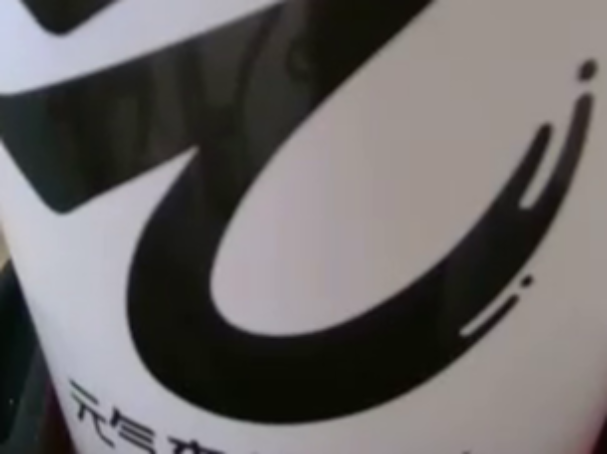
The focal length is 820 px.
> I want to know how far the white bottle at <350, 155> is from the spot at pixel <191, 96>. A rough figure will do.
approximately 11 mm
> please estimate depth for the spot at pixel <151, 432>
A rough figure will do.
approximately 70 mm
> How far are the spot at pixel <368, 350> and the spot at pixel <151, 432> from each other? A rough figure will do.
approximately 22 mm
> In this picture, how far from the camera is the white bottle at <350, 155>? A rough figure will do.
approximately 53 mm
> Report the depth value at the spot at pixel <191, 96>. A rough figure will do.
approximately 52 mm
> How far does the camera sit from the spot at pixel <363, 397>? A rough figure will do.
approximately 64 mm
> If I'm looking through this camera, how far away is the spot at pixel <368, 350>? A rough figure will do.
approximately 61 mm
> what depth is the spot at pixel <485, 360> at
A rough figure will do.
approximately 64 mm
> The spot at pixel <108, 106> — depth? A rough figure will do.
approximately 53 mm
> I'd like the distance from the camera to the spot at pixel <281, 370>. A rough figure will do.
approximately 62 mm
